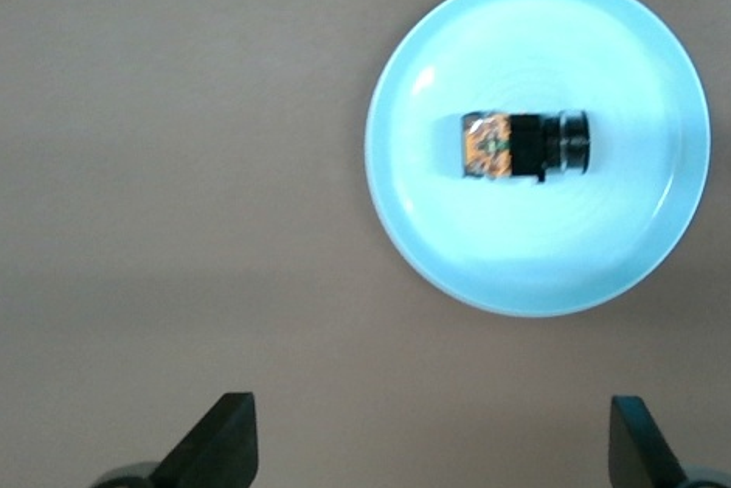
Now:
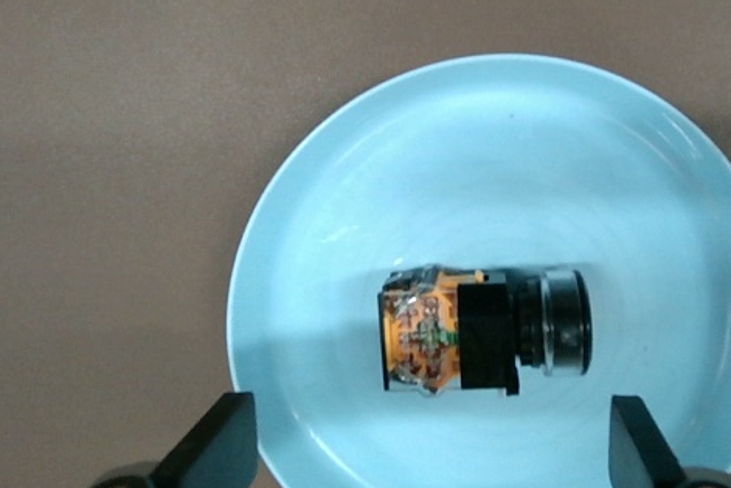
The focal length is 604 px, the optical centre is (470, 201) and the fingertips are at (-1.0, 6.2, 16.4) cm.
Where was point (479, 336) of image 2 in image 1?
[522, 144]
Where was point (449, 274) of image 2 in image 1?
[503, 113]
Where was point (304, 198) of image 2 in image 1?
[414, 64]
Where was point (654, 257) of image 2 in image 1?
[632, 106]
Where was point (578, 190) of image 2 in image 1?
[586, 63]
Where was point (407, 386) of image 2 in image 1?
[477, 174]
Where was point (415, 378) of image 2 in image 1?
[482, 170]
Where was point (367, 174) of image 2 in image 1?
[452, 50]
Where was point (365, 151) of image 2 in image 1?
[452, 35]
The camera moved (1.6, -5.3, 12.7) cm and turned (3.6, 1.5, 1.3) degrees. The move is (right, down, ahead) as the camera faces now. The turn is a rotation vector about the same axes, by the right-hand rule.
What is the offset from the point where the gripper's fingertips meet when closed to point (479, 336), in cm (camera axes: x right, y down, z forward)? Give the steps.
Same point in image 1: (522, 144)
Lens distortion: small
Without the rotation = (522, 144) rotated by (-3.6, -1.5, -1.3) degrees = (505, 181)
Shift in y = 181 − 336 = -155 px
Pixels from centre = 181 − 201 = -20 px
Depth = (focal length × move down − pixels from centre × move ahead) ÷ shift = (604 × (-5.3) − (-20) × 12.7) ÷ (-155) = (-3201.2 − (-254)) ÷ (-155) = -2947.2 ÷ (-155) = 19.0 cm
Right of the camera = (x − centre x) × depth ÷ focal length = (479 − 470) × 19.0 ÷ 604 = 0.3 cm
Down from the camera = (y − centre y) × depth ÷ focal length = (336 − 201) × 19.0 ÷ 604 = 4.2 cm
From the fingertips = (right, down, depth) − fingertips = (0.3, 4.2, 19.0) − (-1.0, 6.2, 16.4) = (1.3, -2.0, 2.6) cm
Would the fingertips close on that exact spot? no
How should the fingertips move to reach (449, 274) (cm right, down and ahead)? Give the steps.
Same point in image 1: (503, 113)
Lens distortion: small
Without the rotation = (503, 113) rotated by (-3.6, -1.5, -1.3) degrees = (485, 151)
Shift in y = 151 − 274 = -123 px
Pixels from centre = 151 − 201 = -50 px
Depth = (focal length × move down − pixels from centre × move ahead) ÷ shift = (604 × (-5.3) − (-50) × 12.7) ÷ (-123) = (-3201.2 − (-635)) ÷ (-123) = -2566.2 ÷ (-123) = 20.9 cm
Right of the camera = (x − centre x) × depth ÷ focal length = (449 − 470) × 20.9 ÷ 604 = -0.7 cm
Down from the camera = (y − centre y) × depth ÷ focal length = (274 − 201) × 20.9 ÷ 604 = 2.5 cm
From the fingertips = (right, down, depth) − fingertips = (-0.7, 2.5, 20.9) − (-1.0, 6.2, 16.4) = (0.3, -3.7, 4.5) cm
Would the fingertips close on that exact spot? no
